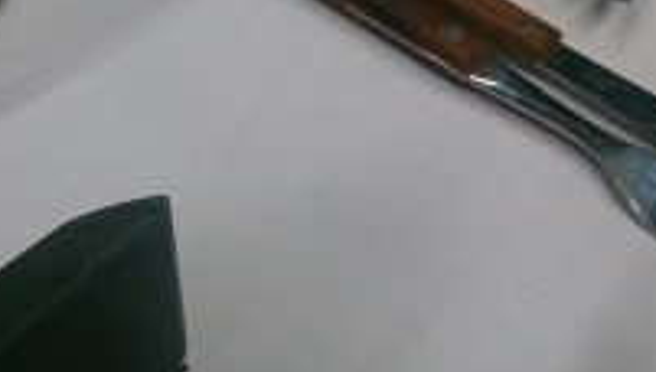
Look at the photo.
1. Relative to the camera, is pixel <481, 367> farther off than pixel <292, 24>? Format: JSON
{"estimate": false}
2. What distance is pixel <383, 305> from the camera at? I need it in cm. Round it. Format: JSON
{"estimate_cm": 15}
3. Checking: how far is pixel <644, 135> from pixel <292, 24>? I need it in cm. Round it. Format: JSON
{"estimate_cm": 10}
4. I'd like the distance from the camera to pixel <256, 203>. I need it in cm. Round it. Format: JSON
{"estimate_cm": 16}
